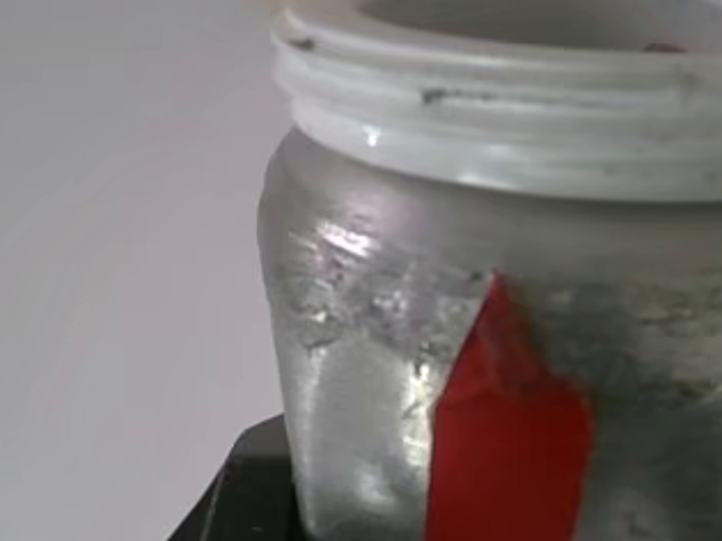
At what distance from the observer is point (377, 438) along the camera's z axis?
2.35 inches

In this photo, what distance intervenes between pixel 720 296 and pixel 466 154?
0.058 feet

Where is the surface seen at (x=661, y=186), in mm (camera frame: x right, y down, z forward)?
(18, -5, 54)

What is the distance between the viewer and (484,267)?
0.055 meters

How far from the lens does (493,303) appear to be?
0.054 metres

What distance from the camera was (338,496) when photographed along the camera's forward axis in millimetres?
63

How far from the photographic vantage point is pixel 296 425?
0.066 metres

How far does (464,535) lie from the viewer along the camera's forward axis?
0.057m

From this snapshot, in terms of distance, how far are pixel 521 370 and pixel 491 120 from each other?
15mm

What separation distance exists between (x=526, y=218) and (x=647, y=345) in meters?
0.011

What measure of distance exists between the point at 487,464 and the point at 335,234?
1.8cm

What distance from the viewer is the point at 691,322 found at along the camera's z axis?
0.176 ft

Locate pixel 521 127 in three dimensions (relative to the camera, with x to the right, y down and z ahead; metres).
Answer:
(0.009, -0.008, 0.054)

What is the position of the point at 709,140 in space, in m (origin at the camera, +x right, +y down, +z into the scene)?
(0.021, -0.008, 0.053)

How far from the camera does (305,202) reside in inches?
2.46

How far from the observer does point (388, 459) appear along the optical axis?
6.0cm
